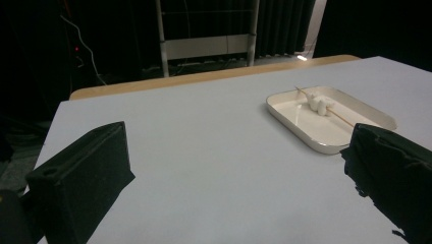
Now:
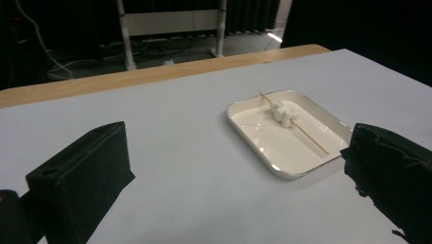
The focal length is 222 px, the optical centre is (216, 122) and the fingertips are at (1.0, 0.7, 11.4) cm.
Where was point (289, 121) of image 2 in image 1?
[326, 109]
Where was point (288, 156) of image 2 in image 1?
[327, 136]
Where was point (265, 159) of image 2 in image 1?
[305, 135]
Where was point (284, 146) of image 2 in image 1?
[323, 129]
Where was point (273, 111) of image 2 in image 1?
[310, 102]
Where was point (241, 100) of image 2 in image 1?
[279, 93]
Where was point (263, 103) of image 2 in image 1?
[300, 97]
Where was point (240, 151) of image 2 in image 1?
[281, 132]
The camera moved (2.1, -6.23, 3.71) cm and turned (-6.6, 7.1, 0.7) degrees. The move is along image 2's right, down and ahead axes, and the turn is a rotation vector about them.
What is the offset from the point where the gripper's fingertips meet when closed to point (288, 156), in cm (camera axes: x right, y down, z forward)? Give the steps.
In image 1: (327, 136)
Lens distortion: small
Corrected for the turn = (327, 136) rotated by (6.6, -7.1, -0.7) degrees = (294, 109)
Shift in y = 109 - 156 = -47 px
Pixels from centre = 109 - 122 = -13 px
Depth = (focal length * move down - pixels from centre * move ahead) / shift = (222 * (-6.23) - (-13) * 3.71) / (-47) = (-1383.06 - (-48.23)) / (-47) = -1334.83 / (-47) = 28.4 cm
Right of the camera = (x - centre x) * depth / focal length = (288 - 216) * 28.4 / 222 = 9.2 cm
Down from the camera = (y - centre y) * depth / focal length = (156 - 122) * 28.4 / 222 = 4.3 cm
From the fingertips = (right, down, depth) - fingertips = (9.2, 4.3, 28.4) - (1.0, 0.7, 11.4) = (8.2, 3.6, 17.0) cm
Would the fingertips close on that exact spot? no
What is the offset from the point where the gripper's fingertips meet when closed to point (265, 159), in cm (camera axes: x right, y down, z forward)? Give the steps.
In image 1: (305, 135)
Lens distortion: small
Corrected for the turn = (305, 135) rotated by (6.6, -7.1, -0.7) degrees = (274, 108)
Shift in y = 108 - 159 = -51 px
Pixels from centre = 108 - 122 = -14 px
Depth = (focal length * move down - pixels from centre * move ahead) / shift = (222 * (-6.23) - (-14) * 3.71) / (-51) = (-1383.06 - (-51.94)) / (-51) = -1331.12 / (-51) = 26.1 cm
Right of the camera = (x - centre x) * depth / focal length = (265 - 216) * 26.1 / 222 = 5.8 cm
Down from the camera = (y - centre y) * depth / focal length = (159 - 122) * 26.1 / 222 = 4.4 cm
From the fingertips = (right, down, depth) - fingertips = (5.8, 4.4, 26.1) - (1.0, 0.7, 11.4) = (4.8, 3.7, 14.7) cm
Would the fingertips close on that exact spot? no
